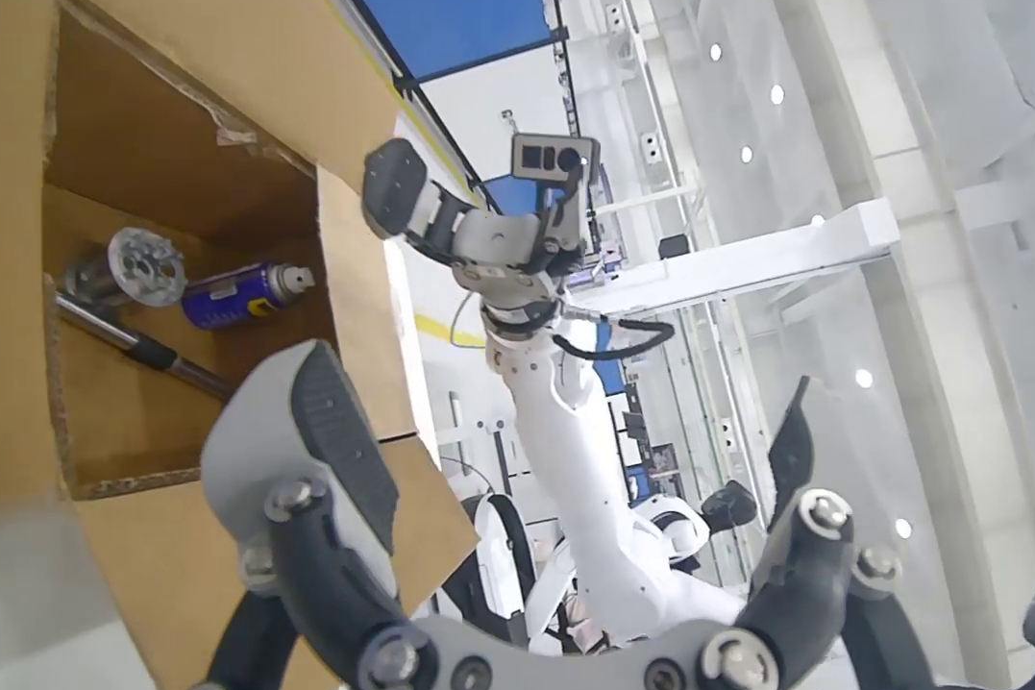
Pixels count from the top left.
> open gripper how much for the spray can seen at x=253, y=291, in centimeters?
~4.3 cm
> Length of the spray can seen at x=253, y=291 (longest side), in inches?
~4.7 in
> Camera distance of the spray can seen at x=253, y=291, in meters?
~0.379 m
